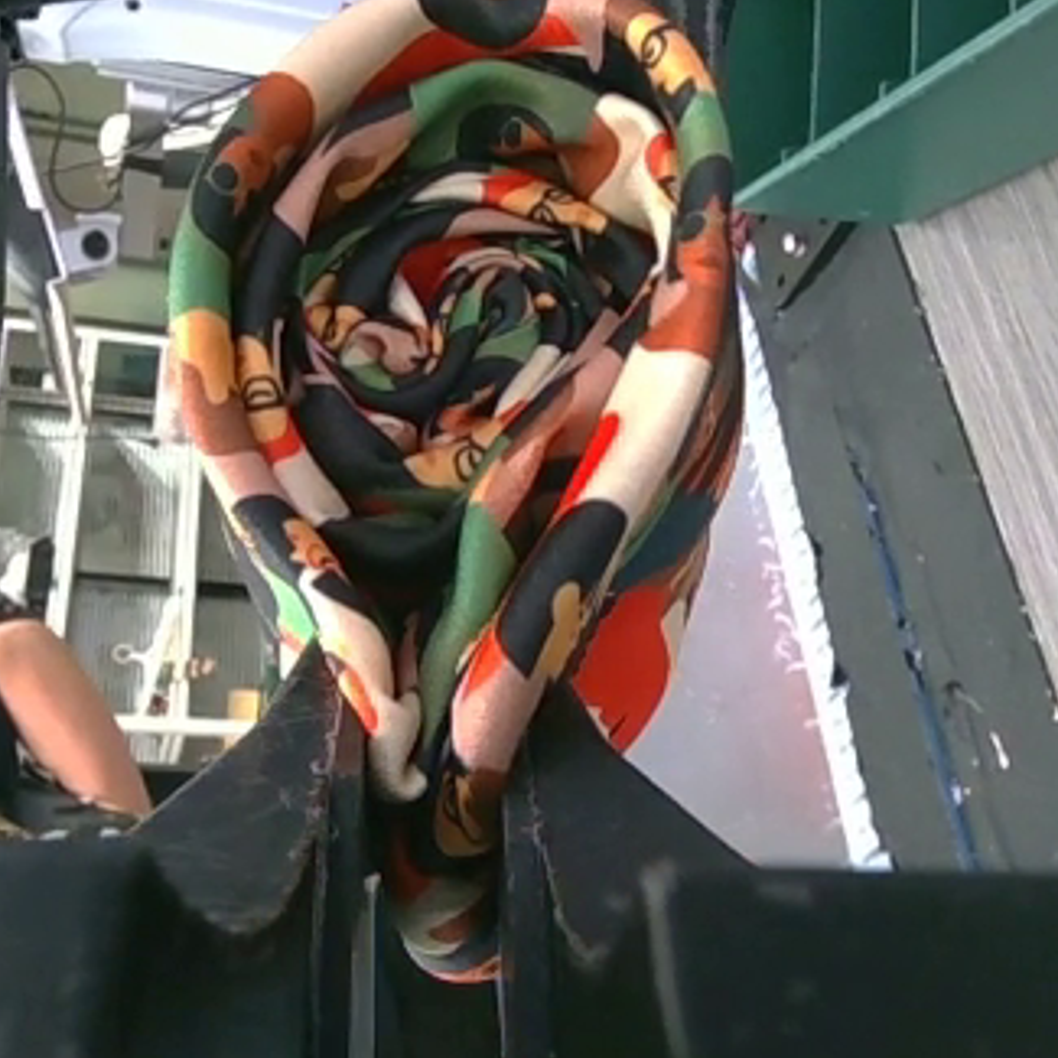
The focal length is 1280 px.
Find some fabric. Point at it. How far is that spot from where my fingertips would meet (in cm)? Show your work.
Where the fingertips would meet: at (449, 667), depth ≈ 14.9 cm
Fabric: at (457, 375), depth ≈ 13.8 cm
Forward = object depth - fingertip depth = 13.8 - 14.9 = -1.1 cm
Right of the fingertips ≈ 0.1 cm
Down from the fingertips ≈ -3.3 cm
Total distance = √(forward² + right² + down²) = √((-1.1)² + 0.1² + (-3.3)²) = 3.5 cm
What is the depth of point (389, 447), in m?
0.132
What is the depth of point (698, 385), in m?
0.114
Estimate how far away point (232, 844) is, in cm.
8.5
